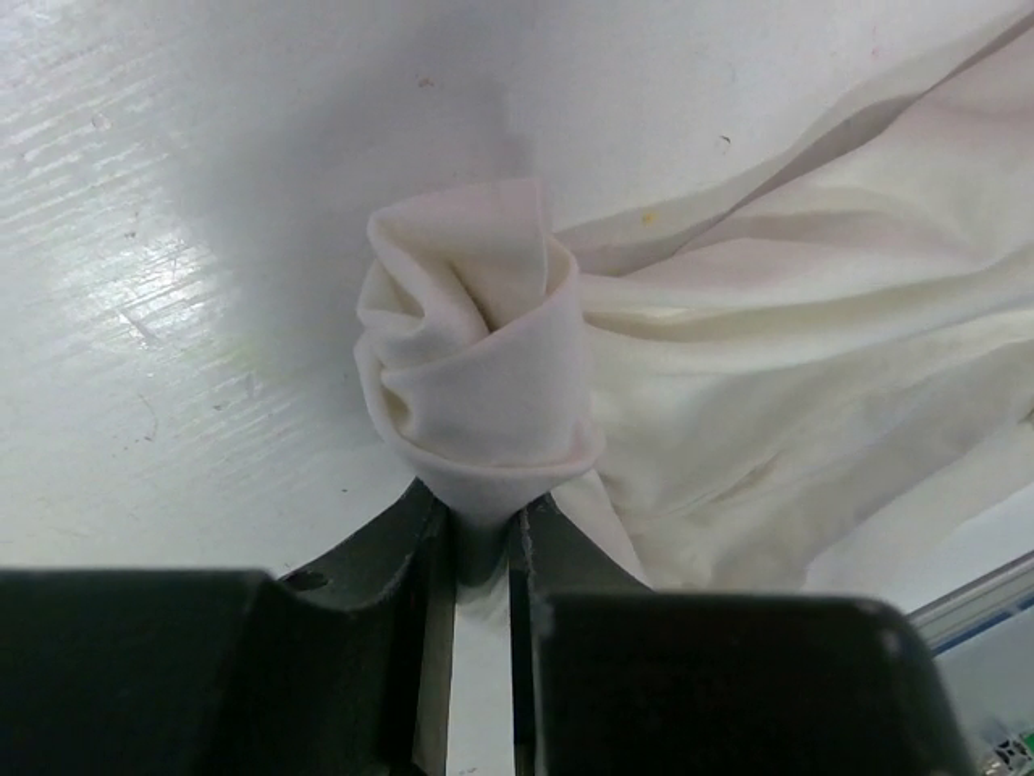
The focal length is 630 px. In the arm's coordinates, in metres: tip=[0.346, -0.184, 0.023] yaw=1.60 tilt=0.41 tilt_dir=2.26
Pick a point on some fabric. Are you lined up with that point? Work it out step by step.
Fabric: at (831, 348)
Spot straight below the gripper: (473, 431)
Offset right in the picture ≈ 0.085 m
Offset up in the picture ≈ 0.021 m
Picture right, in the arm's axes = (cos(yaw), sin(yaw)) = (cos(1.60), sin(1.60)) = (-0.029, 1.000)
Picture up, in the arm's axes = (-sin(yaw), cos(yaw)) = (-1.000, -0.029)
Move = offset right · picture right + offset up · picture up = 0.085 · (-0.029, 1.000) + 0.021 · (-1.000, -0.029) = (-0.023, 0.084) m
New position = tip + move = (0.346, -0.184) + (-0.023, 0.084) = (0.323, -0.100) m
Length of the move = √((-0.023)² + 0.084²) = 0.087 m
Lined up (within 0.02 m)? 0.087 ≥ 0.02, so no
